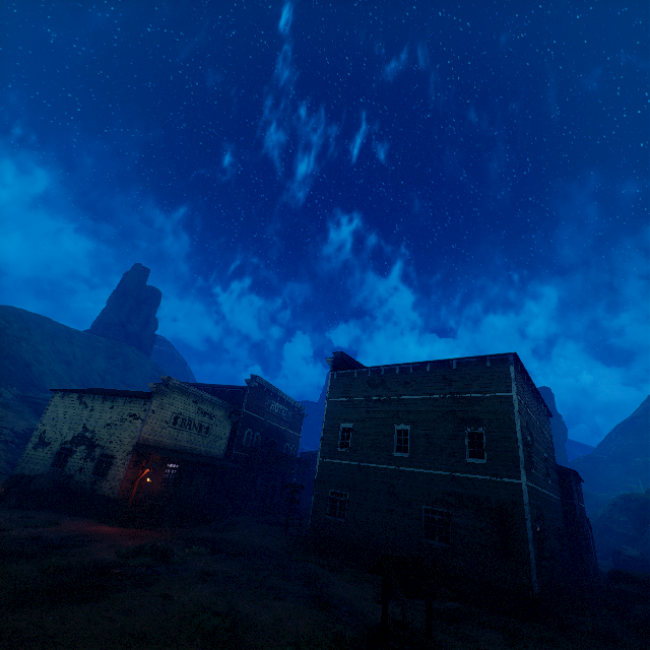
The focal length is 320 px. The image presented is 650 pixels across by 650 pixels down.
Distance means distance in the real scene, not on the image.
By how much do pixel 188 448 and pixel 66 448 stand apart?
316 inches

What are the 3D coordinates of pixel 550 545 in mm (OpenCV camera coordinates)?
(11885, 11618, 17094)

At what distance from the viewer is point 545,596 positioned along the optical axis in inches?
570

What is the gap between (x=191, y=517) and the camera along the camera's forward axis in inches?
861

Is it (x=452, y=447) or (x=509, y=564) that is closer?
(x=509, y=564)

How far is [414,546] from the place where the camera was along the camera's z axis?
16.1m

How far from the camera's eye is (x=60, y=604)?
324 inches

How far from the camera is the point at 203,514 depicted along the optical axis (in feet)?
75.0

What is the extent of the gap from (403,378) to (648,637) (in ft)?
47.0

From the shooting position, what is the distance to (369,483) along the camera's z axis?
1888 cm

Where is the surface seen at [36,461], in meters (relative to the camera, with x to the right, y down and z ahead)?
(-20.50, 9.69, 23.06)

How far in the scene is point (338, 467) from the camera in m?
20.5

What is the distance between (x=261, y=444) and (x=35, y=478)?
65.8ft

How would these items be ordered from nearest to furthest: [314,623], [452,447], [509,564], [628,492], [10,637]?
[10,637] → [314,623] → [509,564] → [452,447] → [628,492]

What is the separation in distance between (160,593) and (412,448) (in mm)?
13018

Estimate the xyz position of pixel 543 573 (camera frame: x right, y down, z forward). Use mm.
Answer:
(9696, 11001, 14398)

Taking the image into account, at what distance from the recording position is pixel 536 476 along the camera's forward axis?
674 inches

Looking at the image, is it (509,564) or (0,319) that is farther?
(0,319)

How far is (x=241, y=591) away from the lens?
1104 cm

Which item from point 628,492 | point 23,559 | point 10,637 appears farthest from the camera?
point 628,492

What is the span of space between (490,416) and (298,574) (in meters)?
11.6

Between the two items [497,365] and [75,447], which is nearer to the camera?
[497,365]

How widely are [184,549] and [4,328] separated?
203 feet
